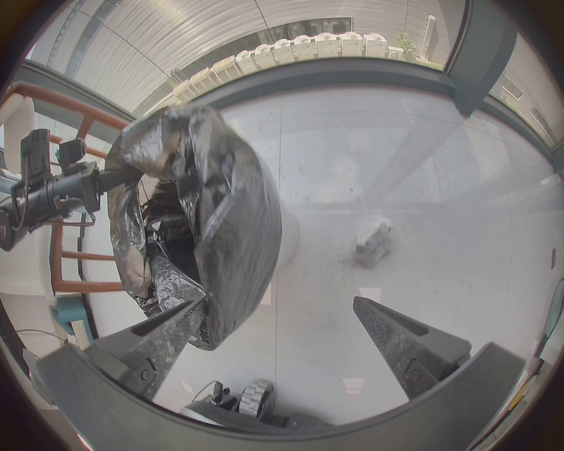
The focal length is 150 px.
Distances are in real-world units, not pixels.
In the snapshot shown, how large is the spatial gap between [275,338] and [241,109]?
29.34 inches

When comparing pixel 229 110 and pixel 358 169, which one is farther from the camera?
pixel 229 110

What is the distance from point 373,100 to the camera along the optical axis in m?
0.339

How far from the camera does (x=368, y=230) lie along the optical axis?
0.849 feet

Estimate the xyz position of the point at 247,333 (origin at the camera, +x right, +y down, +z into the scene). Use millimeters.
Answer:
(-95, 303, 375)

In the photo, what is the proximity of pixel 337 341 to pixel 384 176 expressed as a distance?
0.422 m

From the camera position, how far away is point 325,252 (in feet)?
1.129

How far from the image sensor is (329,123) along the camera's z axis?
372 millimetres

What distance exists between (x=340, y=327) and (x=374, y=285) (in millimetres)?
127

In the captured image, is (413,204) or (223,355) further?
(223,355)

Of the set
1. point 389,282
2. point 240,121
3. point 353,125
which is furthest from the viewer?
point 240,121

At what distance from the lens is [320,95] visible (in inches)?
15.30

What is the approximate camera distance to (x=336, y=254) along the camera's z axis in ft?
1.105

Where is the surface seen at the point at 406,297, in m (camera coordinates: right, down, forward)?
(0.298, 0.167, 0.275)

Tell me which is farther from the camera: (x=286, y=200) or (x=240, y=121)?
(x=240, y=121)

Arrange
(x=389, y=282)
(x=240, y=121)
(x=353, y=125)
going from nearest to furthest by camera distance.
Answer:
(x=389, y=282) < (x=353, y=125) < (x=240, y=121)

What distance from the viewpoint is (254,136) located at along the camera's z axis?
435 mm

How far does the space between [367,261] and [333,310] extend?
140mm

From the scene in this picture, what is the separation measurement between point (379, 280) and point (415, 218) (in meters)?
0.173

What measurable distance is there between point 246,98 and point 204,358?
967 mm

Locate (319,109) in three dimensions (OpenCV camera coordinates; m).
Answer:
(0.118, -0.353, 0.385)

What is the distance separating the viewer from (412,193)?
0.972 feet

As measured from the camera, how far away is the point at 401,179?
0.306 meters
